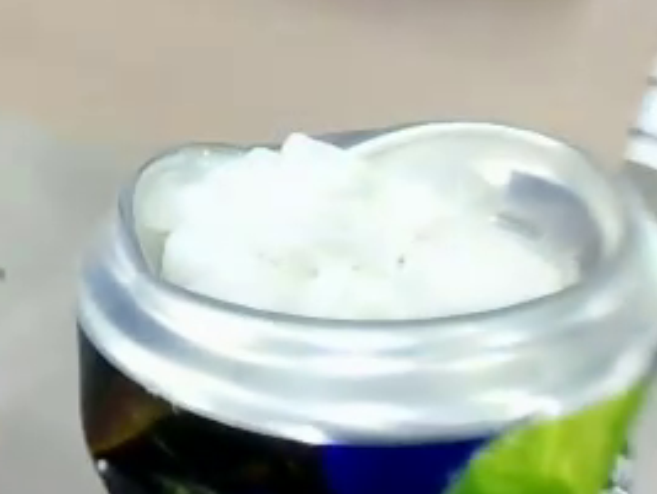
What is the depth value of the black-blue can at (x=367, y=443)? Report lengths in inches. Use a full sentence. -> Along the camera's viewing axis, the black-blue can at (x=367, y=443) is 3.3 inches out.
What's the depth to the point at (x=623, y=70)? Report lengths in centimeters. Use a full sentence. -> In this image, the depth of the point at (x=623, y=70) is roughly 36.0 centimeters.
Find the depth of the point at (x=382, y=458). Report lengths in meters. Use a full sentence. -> Seen from the camera, the point at (x=382, y=458) lies at a depth of 0.084 meters.
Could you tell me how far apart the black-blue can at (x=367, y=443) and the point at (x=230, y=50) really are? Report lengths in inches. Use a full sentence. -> In the real scene, the black-blue can at (x=367, y=443) and the point at (x=230, y=50) are separated by 12.9 inches, point to point.
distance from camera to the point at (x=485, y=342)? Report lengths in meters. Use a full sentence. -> The point at (x=485, y=342) lies at roughly 0.086 meters from the camera.
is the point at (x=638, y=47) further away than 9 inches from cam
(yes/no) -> Yes
